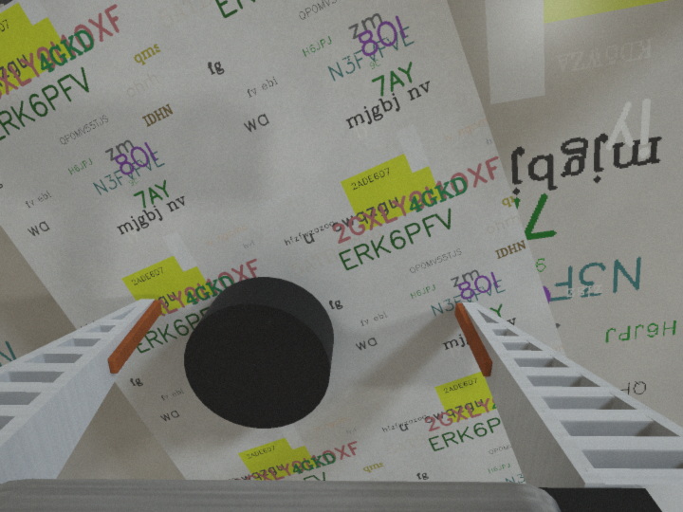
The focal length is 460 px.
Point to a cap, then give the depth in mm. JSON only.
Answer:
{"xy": [261, 354], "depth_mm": 150}

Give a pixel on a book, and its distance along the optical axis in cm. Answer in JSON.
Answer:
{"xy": [278, 186], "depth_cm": 15.2}

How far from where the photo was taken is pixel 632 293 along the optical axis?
7.22 inches

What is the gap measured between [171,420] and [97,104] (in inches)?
4.82

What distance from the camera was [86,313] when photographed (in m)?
0.172

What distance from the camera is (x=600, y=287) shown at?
0.183 m

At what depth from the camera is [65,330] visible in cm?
20.2

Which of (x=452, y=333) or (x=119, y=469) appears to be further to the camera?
(x=119, y=469)

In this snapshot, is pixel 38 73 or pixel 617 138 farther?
pixel 617 138

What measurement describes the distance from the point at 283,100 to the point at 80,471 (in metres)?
0.212

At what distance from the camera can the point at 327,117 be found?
5.64 inches

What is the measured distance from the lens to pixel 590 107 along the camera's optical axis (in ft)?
0.524

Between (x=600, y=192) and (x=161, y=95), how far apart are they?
0.509 feet

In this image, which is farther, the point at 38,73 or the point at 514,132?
the point at 514,132

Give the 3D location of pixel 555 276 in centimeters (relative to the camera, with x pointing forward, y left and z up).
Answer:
(18.2, -8.4, -0.8)

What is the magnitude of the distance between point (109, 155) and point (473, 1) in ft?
0.420

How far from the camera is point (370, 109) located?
142 mm

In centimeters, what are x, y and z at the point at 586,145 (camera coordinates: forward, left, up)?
(16.4, -8.7, 3.9)

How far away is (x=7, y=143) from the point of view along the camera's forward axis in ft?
0.495
